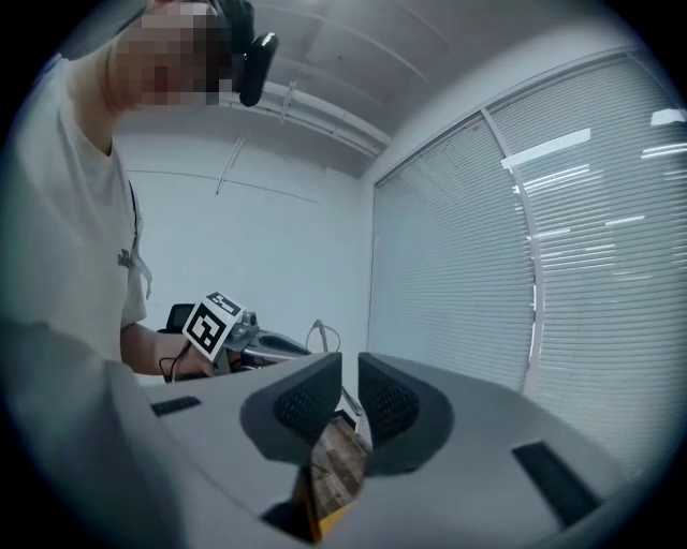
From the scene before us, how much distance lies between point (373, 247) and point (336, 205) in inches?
22.68

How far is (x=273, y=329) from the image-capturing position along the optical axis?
45.02 inches

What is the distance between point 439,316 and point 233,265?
1.398 m

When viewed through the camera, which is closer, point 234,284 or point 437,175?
point 437,175

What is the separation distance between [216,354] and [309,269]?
1.184m

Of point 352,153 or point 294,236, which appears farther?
point 352,153

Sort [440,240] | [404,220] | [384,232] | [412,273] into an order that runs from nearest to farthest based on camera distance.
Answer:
1. [440,240]
2. [412,273]
3. [404,220]
4. [384,232]

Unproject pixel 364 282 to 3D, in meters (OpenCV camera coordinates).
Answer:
(0.149, 0.088, 1.370)

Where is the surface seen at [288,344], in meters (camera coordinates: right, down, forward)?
(-0.102, 0.126, 0.257)

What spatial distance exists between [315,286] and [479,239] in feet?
3.827

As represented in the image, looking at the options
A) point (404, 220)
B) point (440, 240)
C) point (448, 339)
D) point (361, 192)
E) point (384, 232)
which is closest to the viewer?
point (448, 339)

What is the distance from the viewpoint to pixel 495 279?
55.0 centimetres

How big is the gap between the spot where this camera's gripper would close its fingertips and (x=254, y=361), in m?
0.169

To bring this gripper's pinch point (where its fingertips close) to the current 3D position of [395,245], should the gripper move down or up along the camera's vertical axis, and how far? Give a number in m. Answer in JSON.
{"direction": "up", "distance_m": 0.249}

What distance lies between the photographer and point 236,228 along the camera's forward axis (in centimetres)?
109.8

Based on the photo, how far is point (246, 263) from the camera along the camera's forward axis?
1.111 m

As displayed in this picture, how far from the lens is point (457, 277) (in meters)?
0.711

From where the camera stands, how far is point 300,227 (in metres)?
1.333

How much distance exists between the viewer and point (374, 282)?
50.81 inches

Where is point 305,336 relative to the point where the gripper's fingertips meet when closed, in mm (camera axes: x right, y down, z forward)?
(-332, 469, 1140)

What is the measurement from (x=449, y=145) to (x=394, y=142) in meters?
0.635

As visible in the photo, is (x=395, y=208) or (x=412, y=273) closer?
(x=412, y=273)

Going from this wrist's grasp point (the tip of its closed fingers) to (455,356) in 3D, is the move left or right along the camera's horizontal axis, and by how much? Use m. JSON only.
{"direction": "right", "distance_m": 0.534}

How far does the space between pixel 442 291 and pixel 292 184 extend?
146.2 centimetres

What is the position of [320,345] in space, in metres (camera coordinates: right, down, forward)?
(-0.225, 0.623, 1.289)

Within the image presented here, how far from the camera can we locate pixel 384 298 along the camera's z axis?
1.154 metres

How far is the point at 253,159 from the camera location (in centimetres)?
118.5
